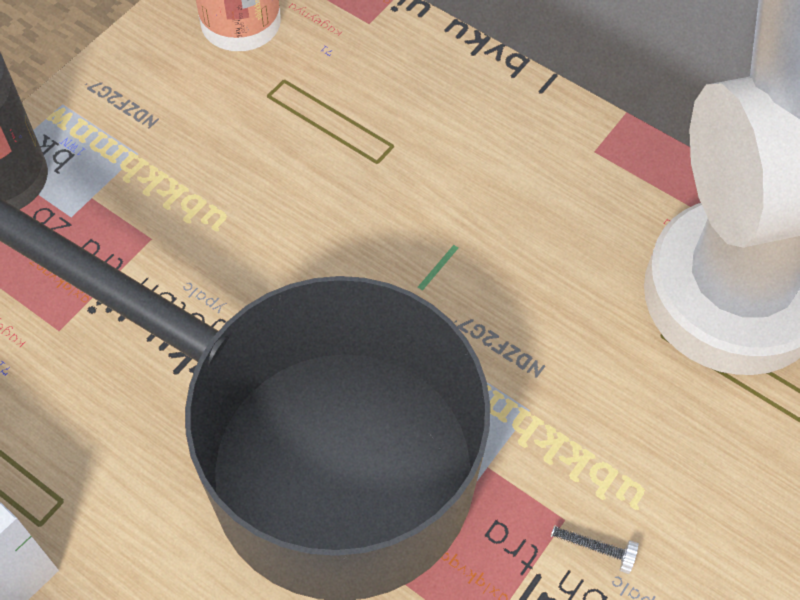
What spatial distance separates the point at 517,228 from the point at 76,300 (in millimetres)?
308

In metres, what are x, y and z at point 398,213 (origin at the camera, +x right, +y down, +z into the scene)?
(-0.001, -0.061, 0.835)

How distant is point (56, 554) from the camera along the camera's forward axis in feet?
2.33

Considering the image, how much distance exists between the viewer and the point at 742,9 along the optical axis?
1112 mm

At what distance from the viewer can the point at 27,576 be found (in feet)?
2.21

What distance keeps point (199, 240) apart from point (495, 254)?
207 millimetres

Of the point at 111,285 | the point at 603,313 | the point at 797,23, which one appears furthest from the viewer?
the point at 603,313

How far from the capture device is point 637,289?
0.81 m

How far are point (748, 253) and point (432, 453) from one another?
0.747 feet

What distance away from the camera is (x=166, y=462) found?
73.9 cm

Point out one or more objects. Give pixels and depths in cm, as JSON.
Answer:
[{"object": "pot", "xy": [314, 418], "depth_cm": 75.1}]

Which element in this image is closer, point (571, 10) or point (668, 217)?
point (668, 217)

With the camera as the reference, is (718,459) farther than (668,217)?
No

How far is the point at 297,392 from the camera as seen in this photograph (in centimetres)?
76.0

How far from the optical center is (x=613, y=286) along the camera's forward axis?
2.647ft

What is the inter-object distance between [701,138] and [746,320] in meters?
0.14

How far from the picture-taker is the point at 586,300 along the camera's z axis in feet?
2.63

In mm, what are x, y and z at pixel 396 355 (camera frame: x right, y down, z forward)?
(-2, 36, 760)
